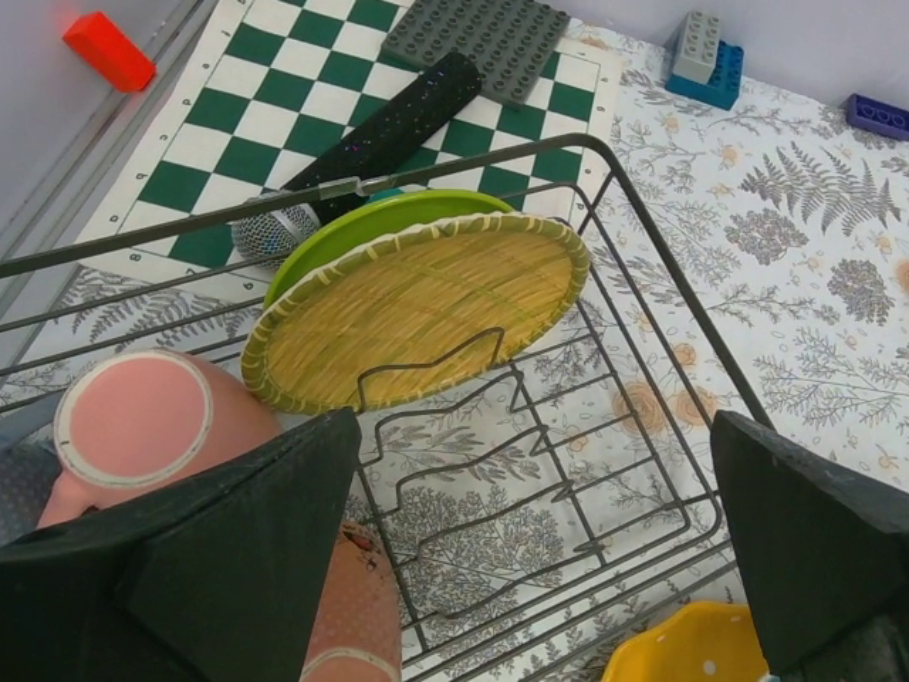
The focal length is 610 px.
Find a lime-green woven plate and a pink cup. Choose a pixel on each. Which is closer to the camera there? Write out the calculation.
Lime-green woven plate: at (391, 213), depth ≈ 27.4 cm
Pink cup: at (161, 418), depth ≈ 24.1 cm
Compare the depths: 24.1 < 27.4
Closer: pink cup
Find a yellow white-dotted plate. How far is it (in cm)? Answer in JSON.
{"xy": [700, 647], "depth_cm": 35.1}
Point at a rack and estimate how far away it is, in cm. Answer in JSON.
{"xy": [512, 625], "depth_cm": 34.8}
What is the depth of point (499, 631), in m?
0.347
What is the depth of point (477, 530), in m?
0.368
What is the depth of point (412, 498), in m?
0.369
